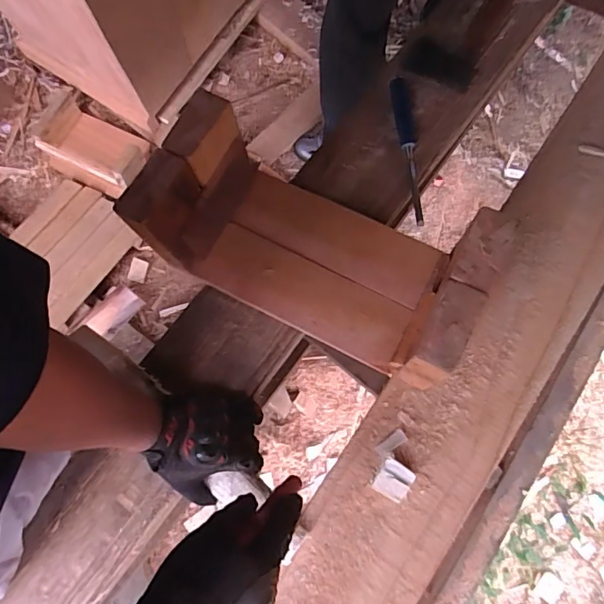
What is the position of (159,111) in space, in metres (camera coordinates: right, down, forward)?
(-0.384, -0.513, 1.290)

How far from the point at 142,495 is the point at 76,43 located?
103.1 cm

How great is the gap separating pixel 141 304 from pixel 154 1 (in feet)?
2.38

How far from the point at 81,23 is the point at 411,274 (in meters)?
0.89

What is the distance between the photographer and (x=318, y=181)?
27.91 inches

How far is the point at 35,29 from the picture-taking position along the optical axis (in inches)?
48.20

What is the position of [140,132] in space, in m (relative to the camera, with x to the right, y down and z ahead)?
(-0.478, -0.498, 1.410)

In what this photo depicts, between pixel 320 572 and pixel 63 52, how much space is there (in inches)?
52.59

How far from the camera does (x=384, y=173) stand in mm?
709

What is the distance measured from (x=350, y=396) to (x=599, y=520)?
1.20 meters

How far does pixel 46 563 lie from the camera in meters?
0.59

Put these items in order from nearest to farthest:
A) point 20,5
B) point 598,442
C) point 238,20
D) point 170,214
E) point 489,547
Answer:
point 170,214
point 489,547
point 20,5
point 238,20
point 598,442

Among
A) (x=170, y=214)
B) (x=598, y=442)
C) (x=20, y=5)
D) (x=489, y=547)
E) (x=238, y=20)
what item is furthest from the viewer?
(x=598, y=442)

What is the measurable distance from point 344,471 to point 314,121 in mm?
1045

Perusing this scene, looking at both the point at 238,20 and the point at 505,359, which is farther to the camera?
the point at 238,20

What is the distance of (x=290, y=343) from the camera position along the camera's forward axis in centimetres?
65.2

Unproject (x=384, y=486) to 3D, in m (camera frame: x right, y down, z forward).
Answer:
(0.101, 0.226, 0.584)

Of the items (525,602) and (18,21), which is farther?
(525,602)

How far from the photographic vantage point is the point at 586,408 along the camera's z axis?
1752mm

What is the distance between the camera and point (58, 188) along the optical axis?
4.475 ft

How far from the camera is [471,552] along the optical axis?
611 millimetres

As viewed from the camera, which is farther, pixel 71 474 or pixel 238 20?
pixel 238 20

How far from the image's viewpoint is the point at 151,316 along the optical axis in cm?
133.2
